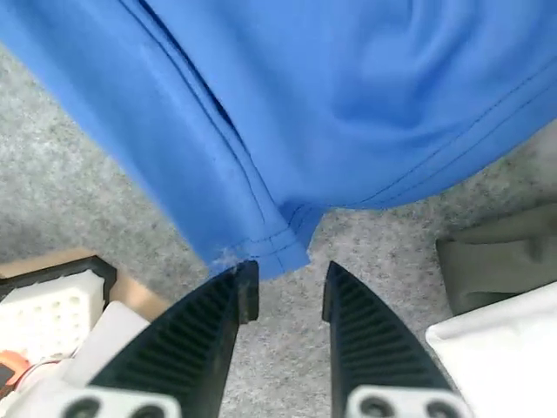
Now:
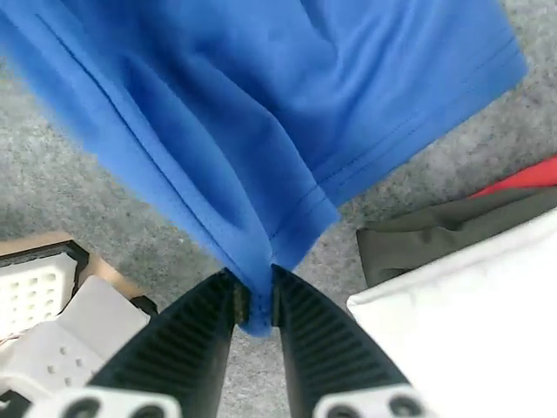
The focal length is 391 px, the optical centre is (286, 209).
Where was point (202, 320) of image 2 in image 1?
on the gripper
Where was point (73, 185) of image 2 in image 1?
[88, 196]
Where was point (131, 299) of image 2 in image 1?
hidden
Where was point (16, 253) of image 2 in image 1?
[38, 271]
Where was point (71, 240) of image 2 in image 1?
[95, 256]
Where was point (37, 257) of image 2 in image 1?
[61, 275]
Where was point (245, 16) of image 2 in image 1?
out of view
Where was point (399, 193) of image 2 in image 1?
[493, 189]
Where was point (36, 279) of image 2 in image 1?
[58, 303]
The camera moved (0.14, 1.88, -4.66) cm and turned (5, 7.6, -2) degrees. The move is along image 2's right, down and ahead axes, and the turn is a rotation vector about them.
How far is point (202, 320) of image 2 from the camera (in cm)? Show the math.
Same point in image 1: it moves with the camera, so can't triangulate
Estimated depth: about 10.4 cm
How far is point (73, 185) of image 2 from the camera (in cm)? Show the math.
Same point in image 1: (88, 196)
Lens distortion: small
Corrected for the turn = (88, 196) rotated by (-5, -7.6, 2) degrees = (18, 222)
Disparity in x = 18 - 73 = -55 px
Pixels from centre = 18 - 286 = -268 px
Depth = (focal length * move right - pixels from centre * move ahead) / disparity = (391 * 0.14 - (-268) * (-4.66)) / (-55) = (54.74 - 1248.88) / (-55) = -1194.14 / (-55) = 21.7 cm
